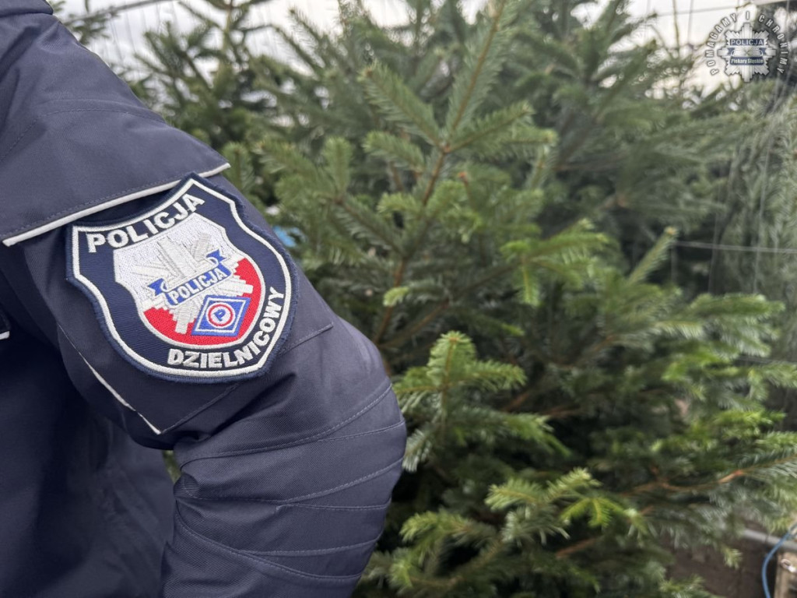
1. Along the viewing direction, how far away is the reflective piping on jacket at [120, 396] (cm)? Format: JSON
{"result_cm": 39.9}
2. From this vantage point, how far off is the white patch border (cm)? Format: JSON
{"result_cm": 38.1}
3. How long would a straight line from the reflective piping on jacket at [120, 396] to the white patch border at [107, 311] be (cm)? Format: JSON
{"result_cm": 4.6}
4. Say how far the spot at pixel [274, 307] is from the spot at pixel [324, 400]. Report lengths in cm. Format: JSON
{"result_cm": 5.4}
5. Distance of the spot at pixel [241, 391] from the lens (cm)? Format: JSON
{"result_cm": 40.2}
